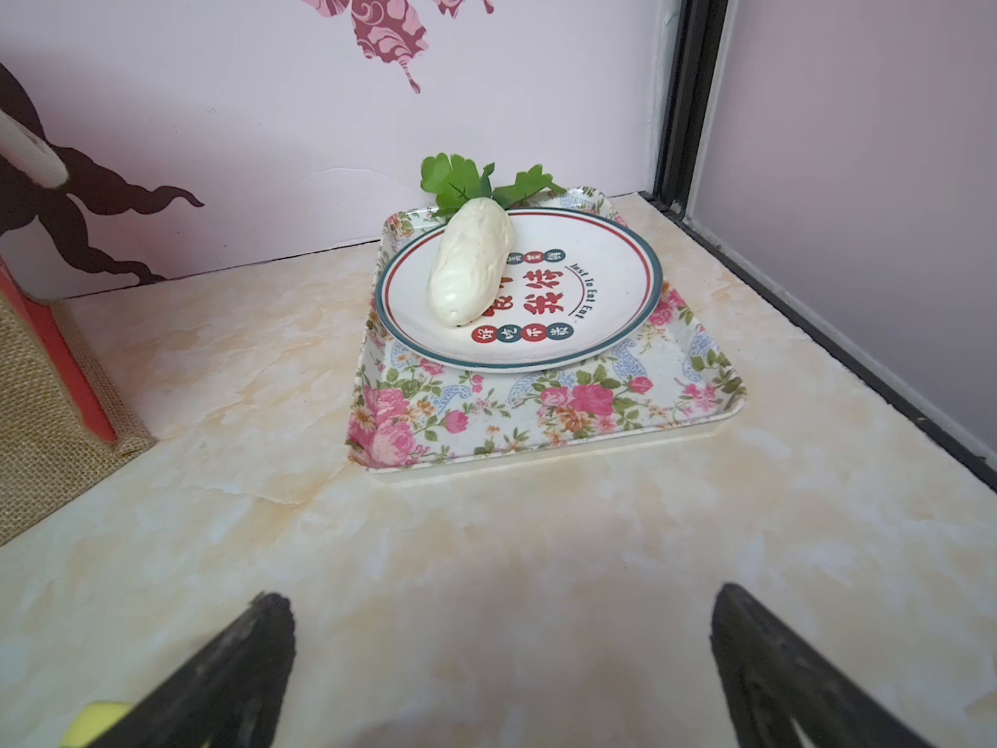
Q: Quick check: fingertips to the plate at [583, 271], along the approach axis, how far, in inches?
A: 11.2 in
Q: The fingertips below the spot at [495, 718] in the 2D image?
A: no
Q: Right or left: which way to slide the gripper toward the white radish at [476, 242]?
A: left
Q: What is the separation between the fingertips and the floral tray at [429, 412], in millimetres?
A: 176 mm
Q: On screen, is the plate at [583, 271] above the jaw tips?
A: yes
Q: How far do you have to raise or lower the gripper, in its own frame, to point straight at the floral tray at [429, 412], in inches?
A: 2.0 in down
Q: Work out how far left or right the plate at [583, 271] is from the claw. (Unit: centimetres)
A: 6.3 cm right
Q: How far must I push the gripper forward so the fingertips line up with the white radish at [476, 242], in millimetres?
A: 241 mm
